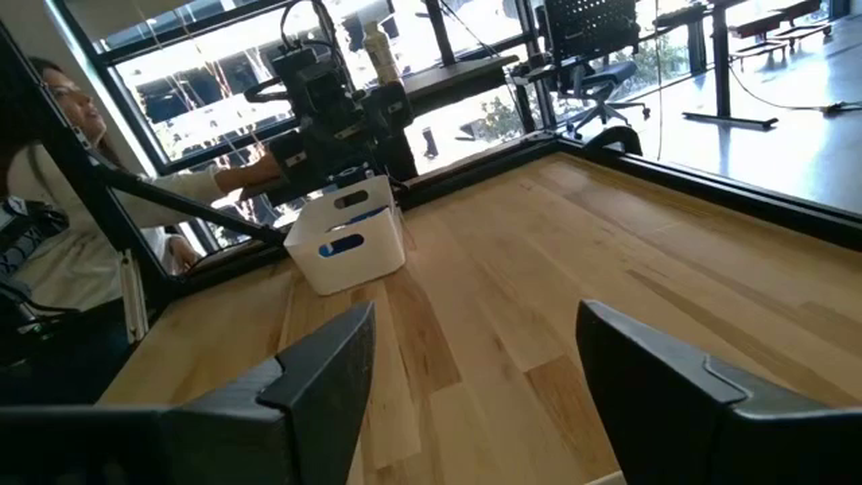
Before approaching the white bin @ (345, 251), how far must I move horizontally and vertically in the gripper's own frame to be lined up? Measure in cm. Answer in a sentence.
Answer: The sideways and vertical offset from the gripper's axis to the white bin @ (345, 251) is 12.9 cm left and 14.2 cm down.
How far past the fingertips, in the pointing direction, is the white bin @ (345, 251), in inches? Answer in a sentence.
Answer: In the gripper's forward direction, the gap from the tips to the white bin @ (345, 251) measures 16.0 in.
